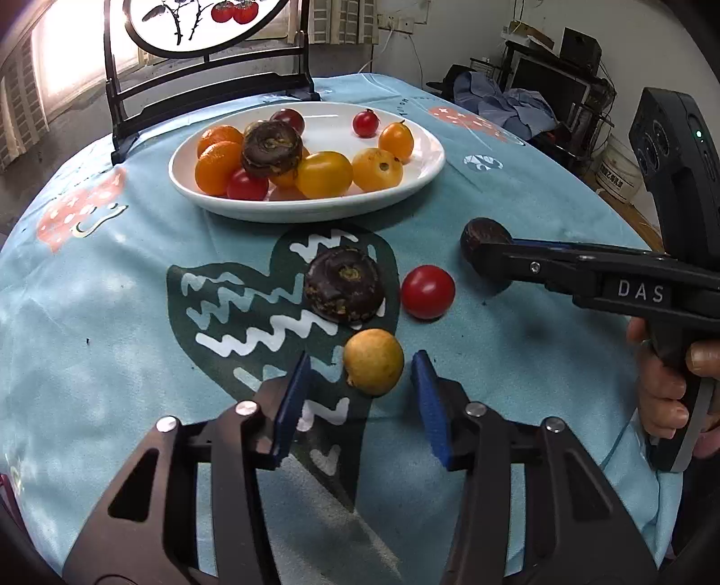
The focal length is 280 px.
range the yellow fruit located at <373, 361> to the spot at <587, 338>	15.5cm
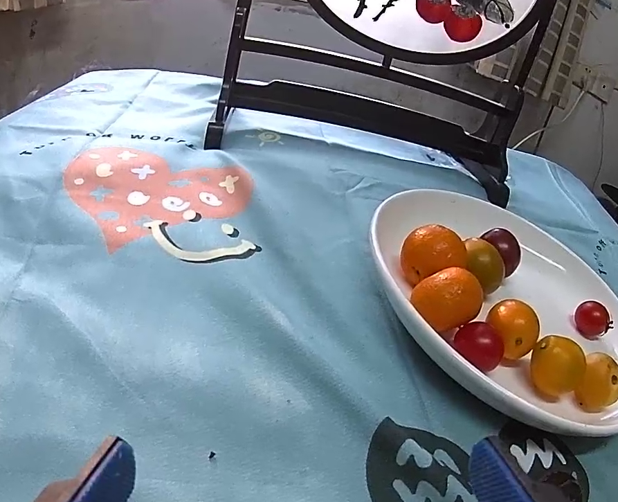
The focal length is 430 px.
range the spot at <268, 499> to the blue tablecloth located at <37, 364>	12.9cm
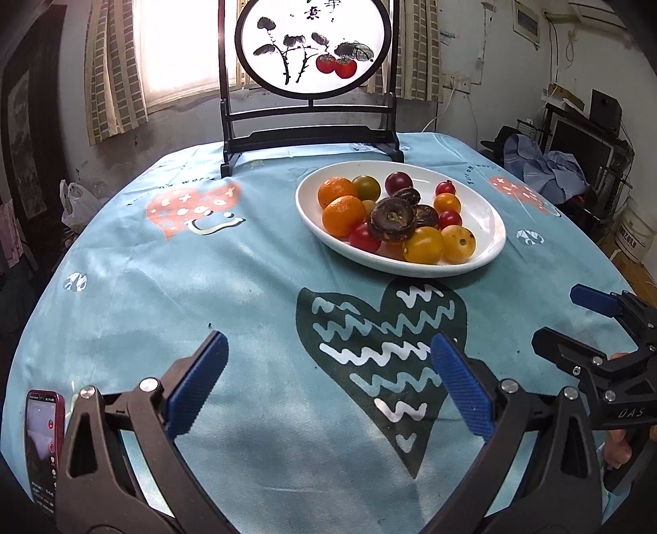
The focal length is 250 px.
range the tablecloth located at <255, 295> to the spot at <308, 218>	9.6cm
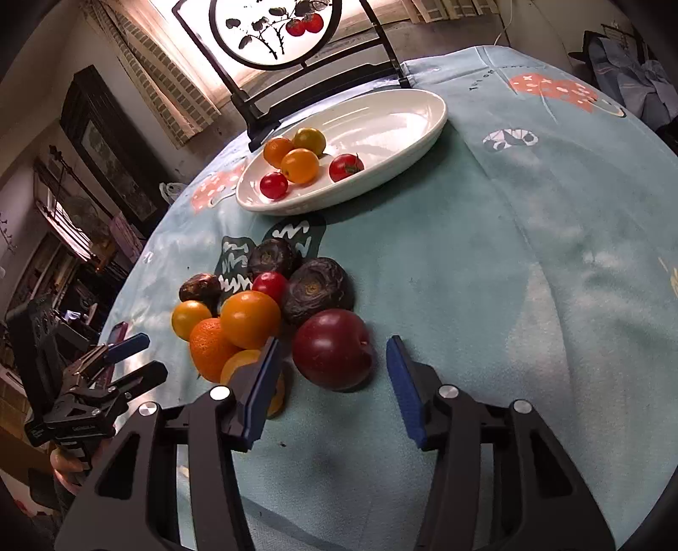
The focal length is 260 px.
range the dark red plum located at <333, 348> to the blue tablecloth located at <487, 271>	9.0cm
